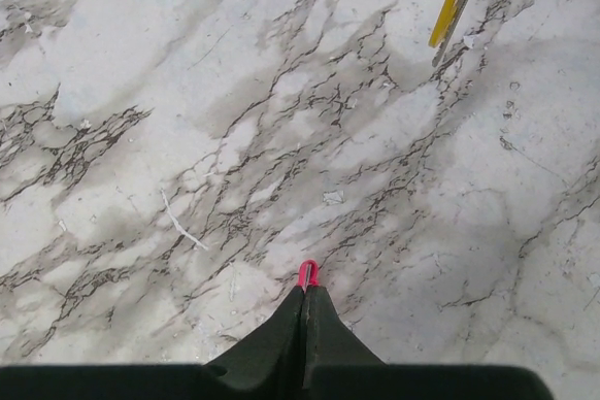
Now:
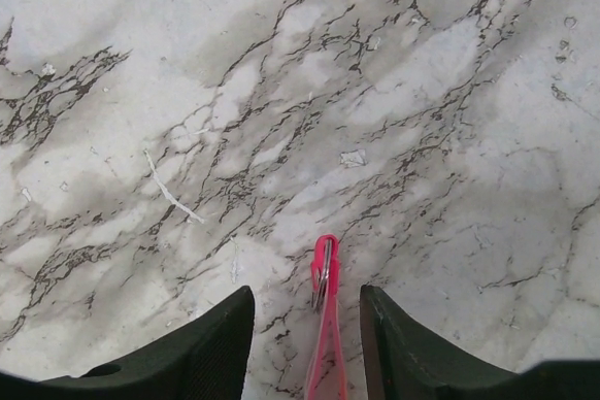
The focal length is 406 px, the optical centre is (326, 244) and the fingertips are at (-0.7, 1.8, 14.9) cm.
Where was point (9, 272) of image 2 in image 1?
[45, 290]
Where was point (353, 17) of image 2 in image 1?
[334, 81]
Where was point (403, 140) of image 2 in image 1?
[375, 182]
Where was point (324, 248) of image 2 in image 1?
[305, 271]
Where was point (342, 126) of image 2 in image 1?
[325, 170]
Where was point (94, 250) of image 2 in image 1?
[115, 271]
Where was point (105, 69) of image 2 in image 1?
[131, 124]
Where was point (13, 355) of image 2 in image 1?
[44, 360]
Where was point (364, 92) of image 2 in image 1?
[343, 142]
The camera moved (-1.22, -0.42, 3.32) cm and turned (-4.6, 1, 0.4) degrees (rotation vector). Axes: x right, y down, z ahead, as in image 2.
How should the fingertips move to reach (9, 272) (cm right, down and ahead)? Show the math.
In image 1: (45, 290)
Lens distortion: small
Without the rotation = (45, 290) rotated by (4.6, -1, -0.4) degrees = (36, 260)
Parallax in x = 36 - 9 = 27 px
Pixels from centre = 36 - 326 = -290 px
Depth = (focal length · move right - pixels from centre · move ahead) / parallax = (406 · (-1.22) - (-290) · 3.32) / 27 = (-495.32 - (-962.8)) / 27 = 467.48 / 27 = 17.3 cm
Right of the camera ≈ -13.7 cm
Down from the camera ≈ 1.2 cm
Offset = (right, down, depth) - fingertips = (-13.7, 1.2, 17.3) - (-0.7, 1.8, 14.9) = (-13.0, -0.6, 2.4) cm
If I closed now, would that point be between the fingertips? no
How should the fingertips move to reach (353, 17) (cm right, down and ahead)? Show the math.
In image 1: (334, 81)
Lens distortion: small
Without the rotation = (334, 81) rotated by (4.6, -1, -0.4) degrees = (326, 42)
Parallax in x = 326 - 353 = -27 px
Pixels from centre = 326 - 326 = 0 px
Depth = (focal length · move right - pixels from centre · move ahead) / parallax = (406 · (-1.22) - 0 · 3.32) / (-27) = (-495.32 - 0) / (-27) = -495.32 / (-27) = 18.3 cm
Right of the camera ≈ 1.2 cm
Down from the camera ≈ -10.4 cm
Offset = (right, down, depth) - fingertips = (1.2, -10.4, 18.3) - (-0.7, 1.8, 14.9) = (1.9, -12.2, 3.4) cm
If I closed now, would that point be between the fingertips? no
